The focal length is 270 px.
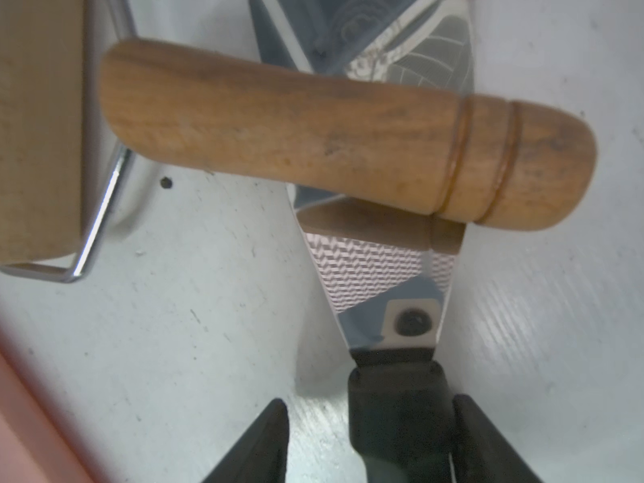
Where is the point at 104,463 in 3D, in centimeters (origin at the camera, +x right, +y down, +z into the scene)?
(-9.2, 8.8, 12.1)

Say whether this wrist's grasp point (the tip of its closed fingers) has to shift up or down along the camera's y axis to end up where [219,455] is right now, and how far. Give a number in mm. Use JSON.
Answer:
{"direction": "down", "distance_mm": 26}

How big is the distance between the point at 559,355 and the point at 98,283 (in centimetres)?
16.5

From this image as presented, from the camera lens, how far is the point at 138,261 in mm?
106

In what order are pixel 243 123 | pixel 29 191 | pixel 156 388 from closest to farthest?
pixel 243 123 < pixel 29 191 < pixel 156 388

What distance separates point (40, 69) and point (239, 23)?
58mm

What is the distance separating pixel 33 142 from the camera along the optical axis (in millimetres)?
89

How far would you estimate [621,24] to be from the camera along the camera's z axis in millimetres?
66

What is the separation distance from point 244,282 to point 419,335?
2.38 inches

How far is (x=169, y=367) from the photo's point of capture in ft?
0.36

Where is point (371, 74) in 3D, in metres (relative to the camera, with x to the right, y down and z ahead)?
(0.012, -0.037, 0.064)

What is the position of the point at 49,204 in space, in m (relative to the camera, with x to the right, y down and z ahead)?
(-0.086, -0.011, 0.095)

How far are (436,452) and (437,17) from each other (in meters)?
0.11

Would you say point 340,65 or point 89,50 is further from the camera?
point 89,50

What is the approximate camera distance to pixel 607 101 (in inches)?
2.70

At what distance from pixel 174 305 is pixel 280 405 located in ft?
0.17

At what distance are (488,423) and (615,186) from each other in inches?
2.88

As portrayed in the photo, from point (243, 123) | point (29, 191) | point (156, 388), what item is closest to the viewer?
point (243, 123)

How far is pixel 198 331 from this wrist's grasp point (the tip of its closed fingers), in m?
0.06

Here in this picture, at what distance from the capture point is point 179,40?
93 mm

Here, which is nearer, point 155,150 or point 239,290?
point 155,150

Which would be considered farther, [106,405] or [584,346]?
[106,405]

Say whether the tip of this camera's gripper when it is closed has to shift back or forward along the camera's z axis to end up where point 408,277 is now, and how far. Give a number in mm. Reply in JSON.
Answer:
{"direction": "back", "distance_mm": 21}

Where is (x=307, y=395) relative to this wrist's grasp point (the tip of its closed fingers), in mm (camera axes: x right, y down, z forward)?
(-14, -2, 4)

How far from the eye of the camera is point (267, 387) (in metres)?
0.10

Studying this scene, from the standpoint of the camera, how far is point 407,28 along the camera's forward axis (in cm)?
6.5

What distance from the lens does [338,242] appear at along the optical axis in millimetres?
71
